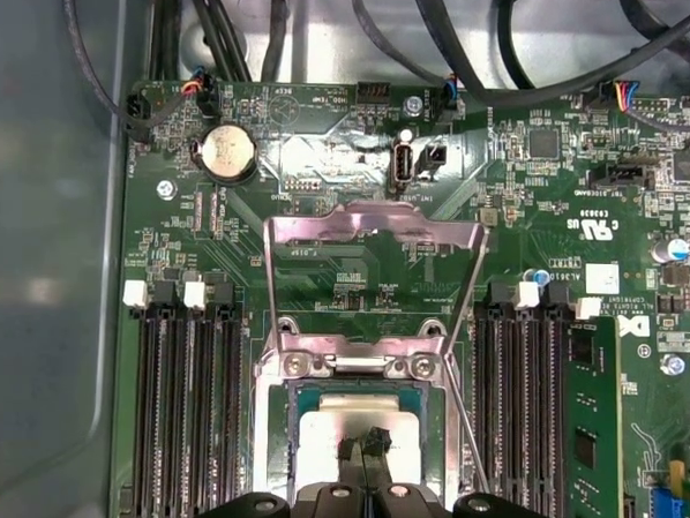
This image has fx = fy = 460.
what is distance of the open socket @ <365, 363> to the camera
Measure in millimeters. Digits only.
168
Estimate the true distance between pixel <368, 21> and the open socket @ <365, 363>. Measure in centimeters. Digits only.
11.2
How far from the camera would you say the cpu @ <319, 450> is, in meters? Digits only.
0.160
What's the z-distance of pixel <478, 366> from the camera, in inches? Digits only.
6.8
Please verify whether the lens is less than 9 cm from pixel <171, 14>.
no
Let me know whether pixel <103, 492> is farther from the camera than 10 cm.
yes
